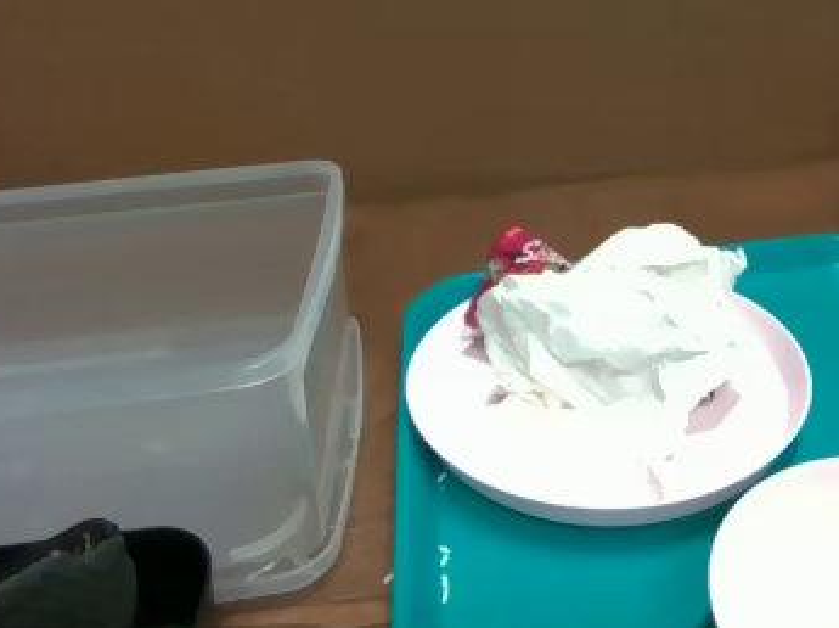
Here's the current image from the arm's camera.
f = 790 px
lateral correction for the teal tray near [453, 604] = 2.1 centimeters to the left
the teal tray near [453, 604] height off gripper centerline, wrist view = 15.5 centimeters down
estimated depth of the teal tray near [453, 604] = 28.3 centimeters
